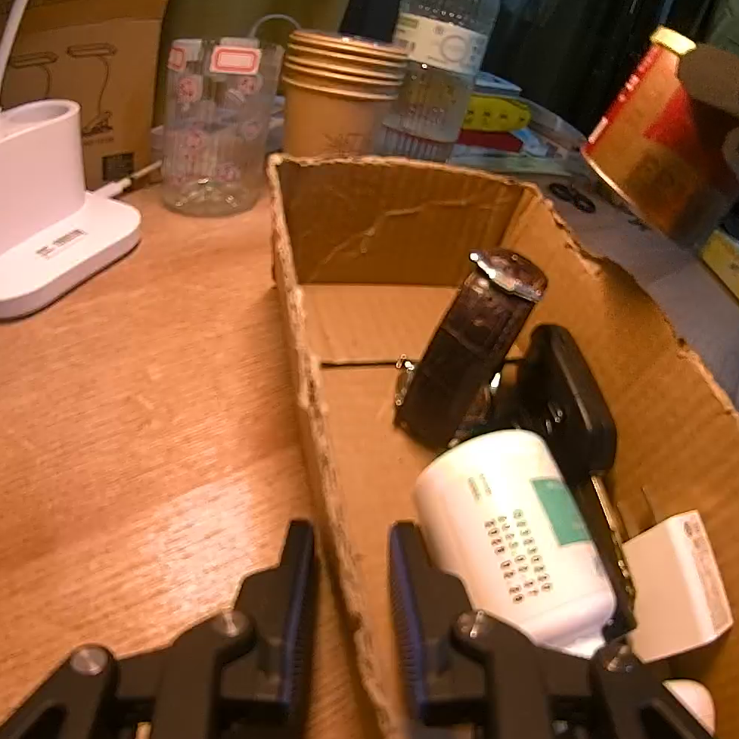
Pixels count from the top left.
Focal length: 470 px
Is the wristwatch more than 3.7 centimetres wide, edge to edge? Nope
